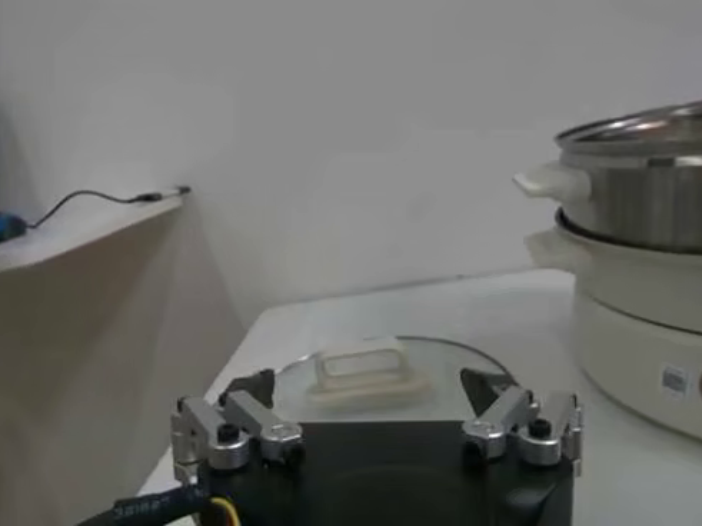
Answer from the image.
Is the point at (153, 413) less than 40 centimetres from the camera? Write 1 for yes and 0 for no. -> 0
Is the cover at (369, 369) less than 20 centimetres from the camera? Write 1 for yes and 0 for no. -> 0
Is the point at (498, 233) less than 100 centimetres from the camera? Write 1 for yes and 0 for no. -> 1
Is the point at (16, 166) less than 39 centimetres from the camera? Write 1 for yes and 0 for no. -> 0
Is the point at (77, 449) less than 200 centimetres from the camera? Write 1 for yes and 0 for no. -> 1
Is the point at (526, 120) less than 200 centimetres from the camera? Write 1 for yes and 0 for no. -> 1
